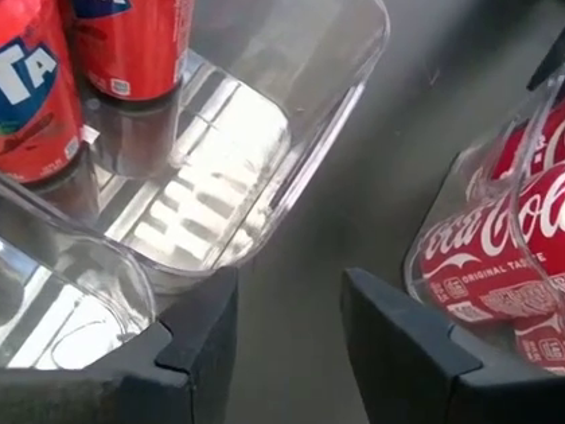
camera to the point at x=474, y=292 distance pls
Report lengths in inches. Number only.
9

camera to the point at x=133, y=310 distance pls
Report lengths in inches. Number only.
9

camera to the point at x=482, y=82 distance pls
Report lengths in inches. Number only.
15

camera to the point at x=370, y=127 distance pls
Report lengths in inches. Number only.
13

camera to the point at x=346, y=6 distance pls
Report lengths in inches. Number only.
9

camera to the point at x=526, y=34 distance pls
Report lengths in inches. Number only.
16

